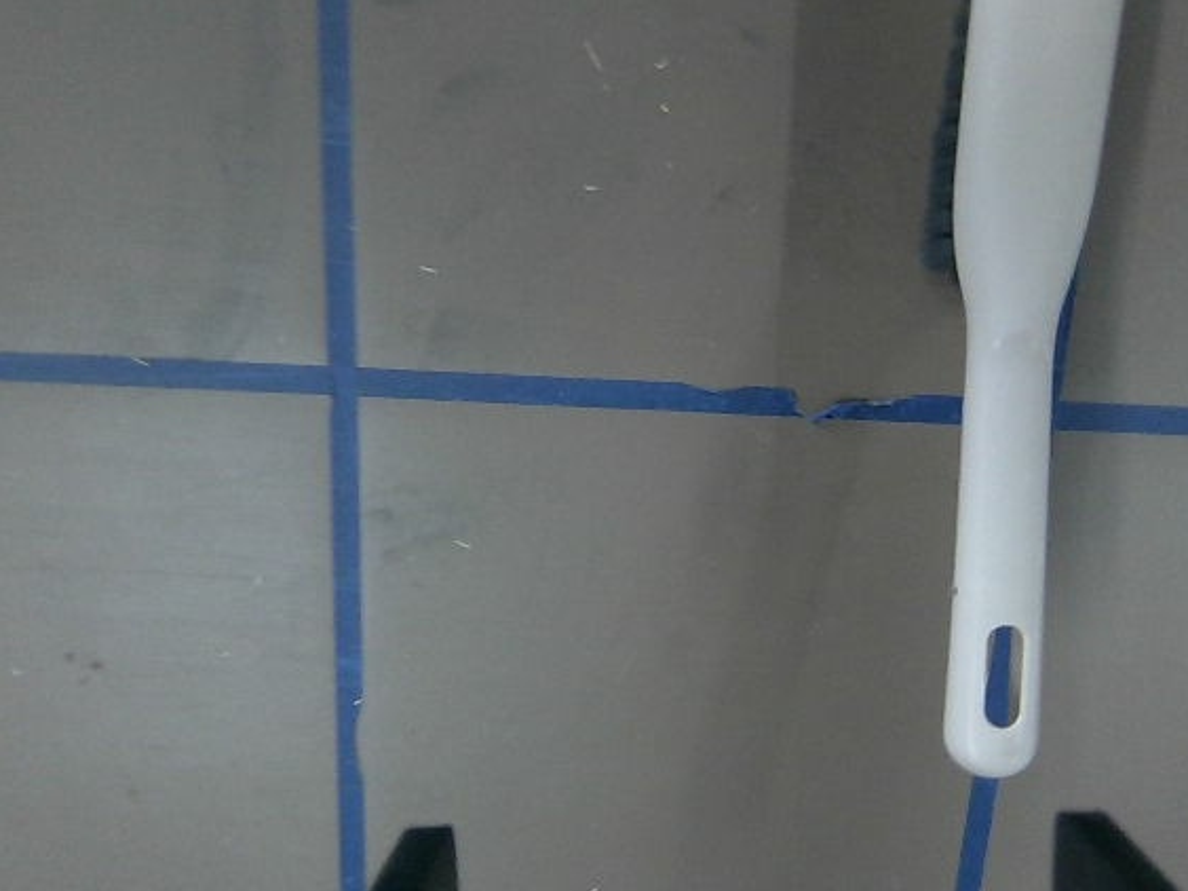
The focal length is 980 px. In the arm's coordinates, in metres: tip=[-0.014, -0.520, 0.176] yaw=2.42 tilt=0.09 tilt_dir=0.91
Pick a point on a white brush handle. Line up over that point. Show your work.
White brush handle: at (1043, 32)
Going straight down, the gripper lands at: (710, 549)
Error right in the picture ≈ 0.088 m
Error up in the picture ≈ 0.154 m
Picture right, in the arm's axes = (cos(yaw), sin(yaw)) = (cos(2.42), sin(2.42)) = (-0.751, 0.661)
Picture up, in the arm's axes = (-sin(yaw), cos(yaw)) = (-0.661, -0.751)
Move = error right × picture right + error up × picture up = 0.088 × (-0.751, 0.661) + 0.154 × (-0.661, -0.751) = (-0.168, -0.057) m
Goal = tip + move = (-0.014, -0.520) + (-0.168, -0.057) = (-0.182, -0.577) m
Length of the move = √((-0.168)² + (-0.057)²) = 0.177 m
Lined up already (within 0.02 m)? 0.177 ≥ 0.02, so no
